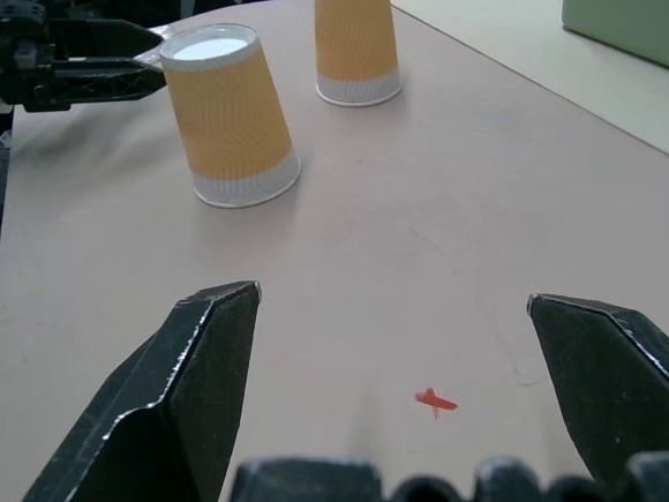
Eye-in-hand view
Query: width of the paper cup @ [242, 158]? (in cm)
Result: 5.8 cm
